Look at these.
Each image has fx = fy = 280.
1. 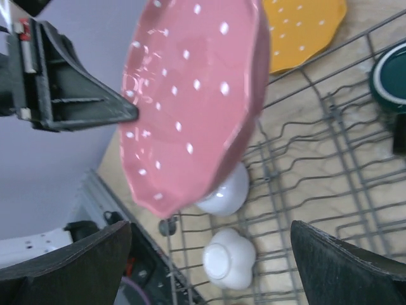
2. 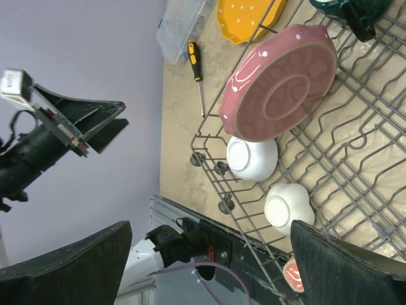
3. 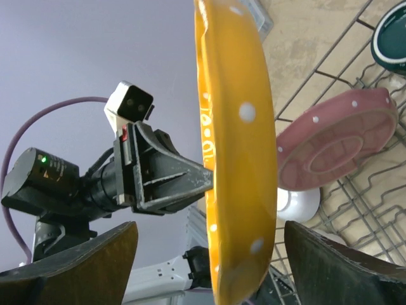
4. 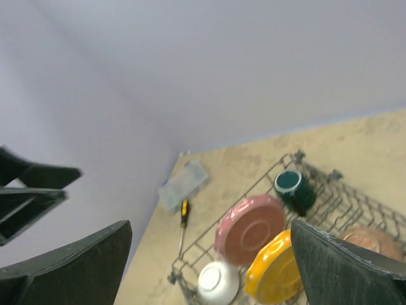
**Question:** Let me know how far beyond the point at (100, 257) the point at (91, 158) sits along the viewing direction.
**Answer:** 86.4 cm

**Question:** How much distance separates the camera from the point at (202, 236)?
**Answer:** 82.4 cm

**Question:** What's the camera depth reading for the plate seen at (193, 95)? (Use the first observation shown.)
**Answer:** 20.0 cm

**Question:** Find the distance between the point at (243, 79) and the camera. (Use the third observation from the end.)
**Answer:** 33.4 cm

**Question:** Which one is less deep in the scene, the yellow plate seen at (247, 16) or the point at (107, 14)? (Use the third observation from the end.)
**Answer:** the yellow plate seen at (247, 16)

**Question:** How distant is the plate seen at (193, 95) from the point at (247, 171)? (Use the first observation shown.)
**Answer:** 30.4 cm

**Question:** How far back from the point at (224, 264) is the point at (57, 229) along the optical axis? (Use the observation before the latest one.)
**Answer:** 23.4 cm

